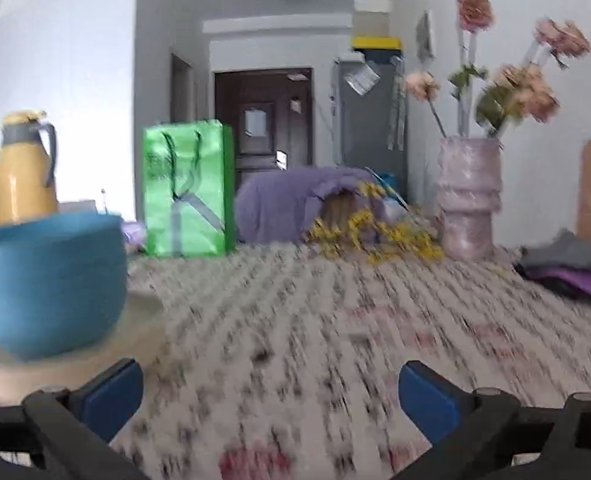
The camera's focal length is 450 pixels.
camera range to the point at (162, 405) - 30.2 centimetres
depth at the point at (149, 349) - 32.5 centimetres
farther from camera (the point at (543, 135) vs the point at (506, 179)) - the point at (506, 179)
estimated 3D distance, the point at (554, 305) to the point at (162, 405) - 48.6 centimetres
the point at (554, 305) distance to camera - 50.9 centimetres
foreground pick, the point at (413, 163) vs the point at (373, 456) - the point at (373, 456)
